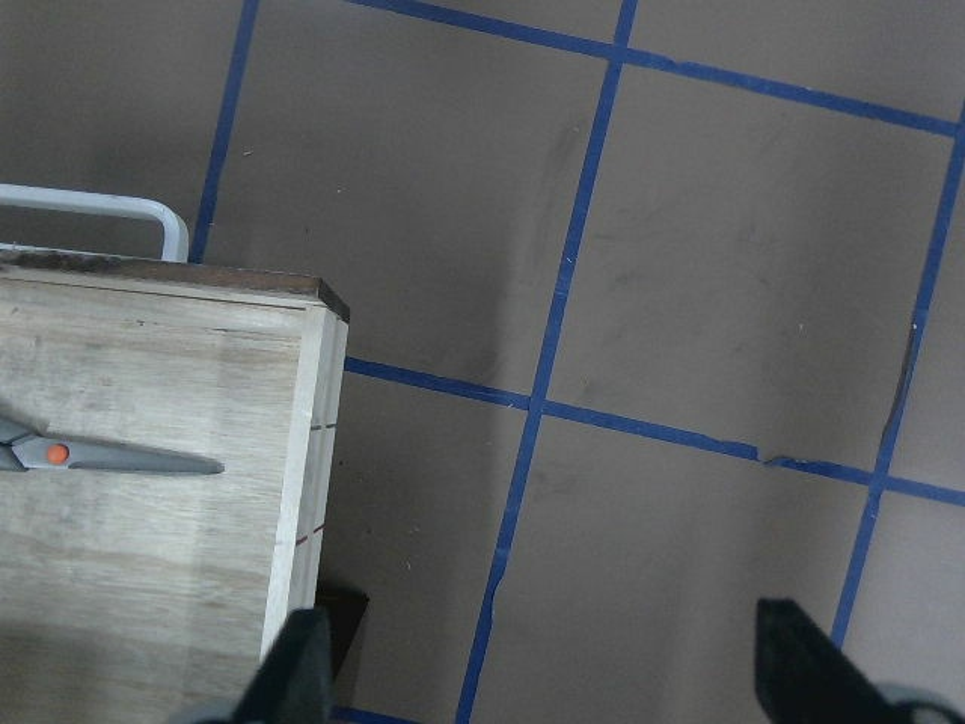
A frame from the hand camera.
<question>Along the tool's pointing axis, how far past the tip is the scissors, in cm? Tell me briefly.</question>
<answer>19.1 centimetres from the fingertips.</answer>
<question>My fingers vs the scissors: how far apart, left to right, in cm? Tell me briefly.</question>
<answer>Estimate: 24.8 centimetres left.</answer>
